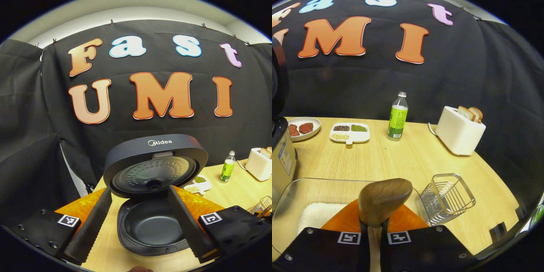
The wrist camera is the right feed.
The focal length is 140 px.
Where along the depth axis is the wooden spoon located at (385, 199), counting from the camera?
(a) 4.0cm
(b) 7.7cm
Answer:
(b)
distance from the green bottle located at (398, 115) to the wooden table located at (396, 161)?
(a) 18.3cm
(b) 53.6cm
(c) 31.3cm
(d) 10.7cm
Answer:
(a)
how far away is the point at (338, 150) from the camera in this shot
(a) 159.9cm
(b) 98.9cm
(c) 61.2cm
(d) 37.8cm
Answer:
(d)
